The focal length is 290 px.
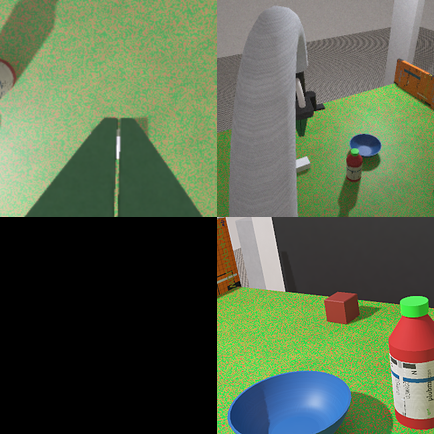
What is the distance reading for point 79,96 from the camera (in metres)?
0.511

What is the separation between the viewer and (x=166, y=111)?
1.698 ft

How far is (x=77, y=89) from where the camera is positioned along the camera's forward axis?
50.6 cm

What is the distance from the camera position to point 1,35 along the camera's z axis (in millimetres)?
473

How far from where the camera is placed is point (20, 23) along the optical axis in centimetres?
46.5
